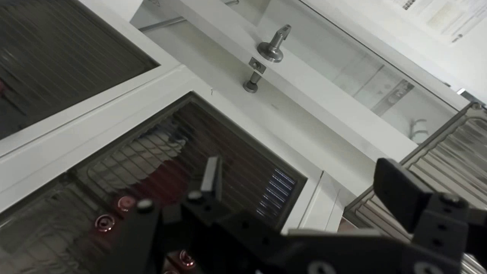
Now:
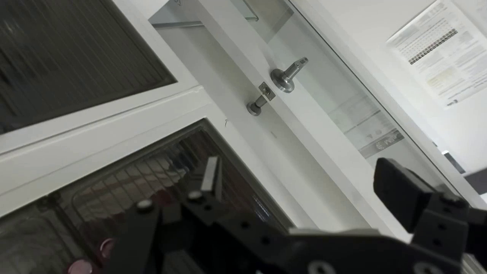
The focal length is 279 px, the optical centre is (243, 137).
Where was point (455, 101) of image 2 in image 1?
[460, 36]
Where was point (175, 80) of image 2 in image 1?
[158, 64]
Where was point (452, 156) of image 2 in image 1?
[469, 94]
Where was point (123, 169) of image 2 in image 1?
[126, 144]
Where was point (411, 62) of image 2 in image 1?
[405, 8]
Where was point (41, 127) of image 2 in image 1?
[49, 121]
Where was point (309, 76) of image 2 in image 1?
[301, 45]
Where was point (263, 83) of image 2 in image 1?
[252, 58]
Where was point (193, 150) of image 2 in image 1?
[186, 120]
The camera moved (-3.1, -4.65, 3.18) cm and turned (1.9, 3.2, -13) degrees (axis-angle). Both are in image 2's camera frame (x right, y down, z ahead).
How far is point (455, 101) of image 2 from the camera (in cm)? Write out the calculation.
Match in image 1: (460, 36)
Lens distortion: small
Corrected for the turn = (460, 36) rotated by (-1.9, -3.2, 13) degrees = (449, 97)
Disparity in x = 449 - 455 = -6 px, too small to triangulate
Estimated depth ≈ 276.9 cm
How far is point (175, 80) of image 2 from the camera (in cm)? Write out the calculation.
Match in image 1: (158, 64)
Lens distortion: small
Corrected for the turn = (158, 64) rotated by (-1.9, -3.2, 13) degrees = (160, 53)
Disparity in y = 53 - 80 = -27 px
Pixels from centre = 53 - 137 = -84 px
Depth = (focal length × move down - pixels from centre × move ahead) / disparity = (279 × (-4.65) - (-84) × 3.18) / (-27) = (-1297.35 - (-267.12)) / (-27) = -1030.23 / (-27) = 38.2 cm
